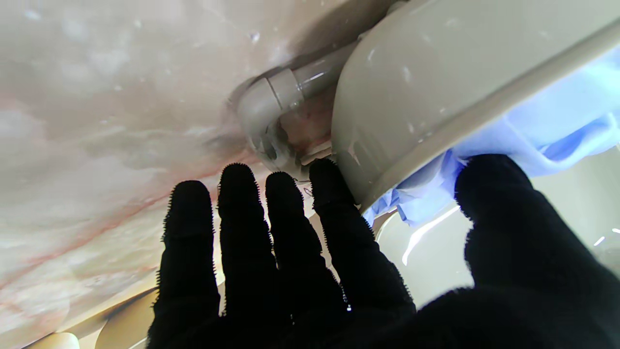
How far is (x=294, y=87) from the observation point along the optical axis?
0.110 metres

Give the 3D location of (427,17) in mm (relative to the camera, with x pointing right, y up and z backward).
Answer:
(33, 45, -76)

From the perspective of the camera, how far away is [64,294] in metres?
0.229

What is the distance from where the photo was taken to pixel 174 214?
0.102 metres

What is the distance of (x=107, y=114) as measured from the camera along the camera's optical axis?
0.095 m

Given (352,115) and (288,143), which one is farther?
(288,143)

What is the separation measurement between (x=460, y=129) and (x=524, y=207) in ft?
0.083

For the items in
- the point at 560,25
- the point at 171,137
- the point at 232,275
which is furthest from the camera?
the point at 171,137

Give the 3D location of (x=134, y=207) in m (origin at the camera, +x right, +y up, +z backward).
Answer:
(-0.108, -0.020, -0.160)

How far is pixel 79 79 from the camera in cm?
7.9

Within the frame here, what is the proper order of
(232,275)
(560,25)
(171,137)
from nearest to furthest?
(560,25), (232,275), (171,137)

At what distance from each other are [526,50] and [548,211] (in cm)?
4.0

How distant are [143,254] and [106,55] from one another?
211 millimetres

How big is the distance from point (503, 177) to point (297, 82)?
0.081 m

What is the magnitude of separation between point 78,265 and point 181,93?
0.178 meters

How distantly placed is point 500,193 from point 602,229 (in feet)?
1.288

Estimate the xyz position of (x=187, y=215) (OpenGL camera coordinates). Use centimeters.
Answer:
(-4.7, -1.6, -10.0)

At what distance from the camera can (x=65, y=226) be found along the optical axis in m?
0.141

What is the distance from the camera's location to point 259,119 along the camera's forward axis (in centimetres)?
11.4

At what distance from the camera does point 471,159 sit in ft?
0.273

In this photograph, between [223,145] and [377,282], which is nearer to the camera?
[377,282]

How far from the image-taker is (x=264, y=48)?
0.340ft

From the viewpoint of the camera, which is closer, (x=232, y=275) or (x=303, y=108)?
(x=232, y=275)
